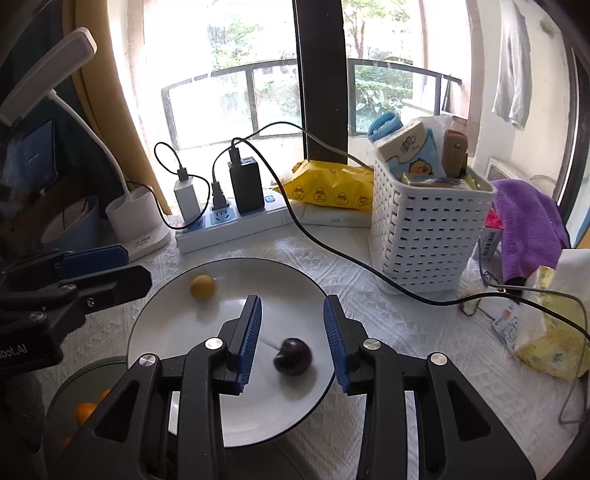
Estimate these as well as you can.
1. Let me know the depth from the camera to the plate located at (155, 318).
7.0 inches
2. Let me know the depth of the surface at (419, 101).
55.7 inches
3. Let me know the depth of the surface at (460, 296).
7.1 inches
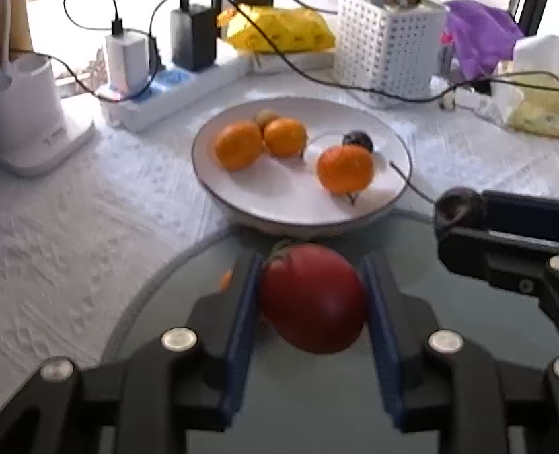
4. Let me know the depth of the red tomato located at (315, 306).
4.1 inches
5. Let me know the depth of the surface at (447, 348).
3.1 inches
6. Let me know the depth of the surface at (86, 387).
2.9 inches
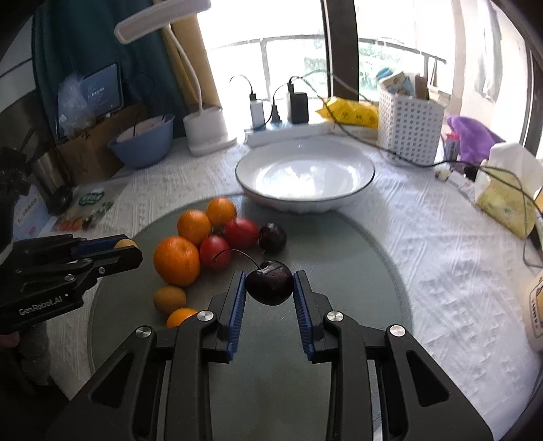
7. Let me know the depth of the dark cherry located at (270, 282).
4.3 inches
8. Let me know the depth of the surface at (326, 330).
2.9 inches
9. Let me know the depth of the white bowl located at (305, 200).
7.5 inches
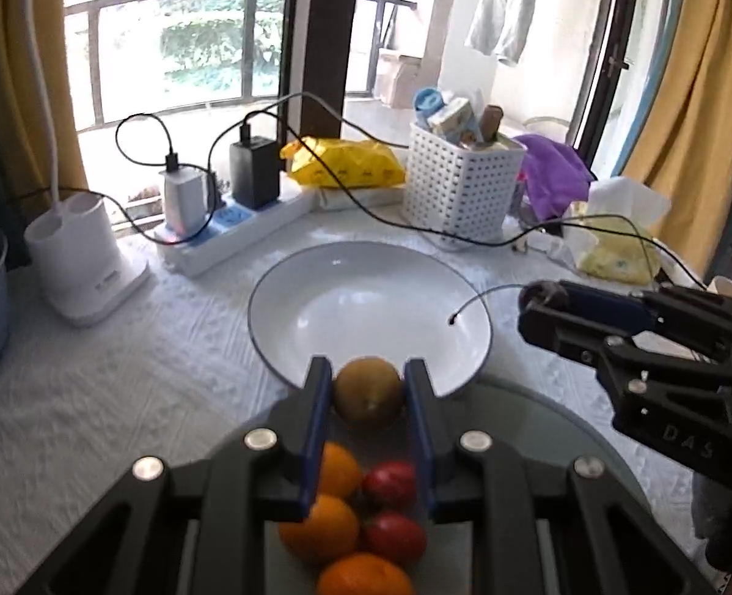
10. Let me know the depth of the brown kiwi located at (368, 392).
4.3 inches
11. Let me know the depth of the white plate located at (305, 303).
11.7 inches
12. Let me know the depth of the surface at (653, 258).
13.9 inches
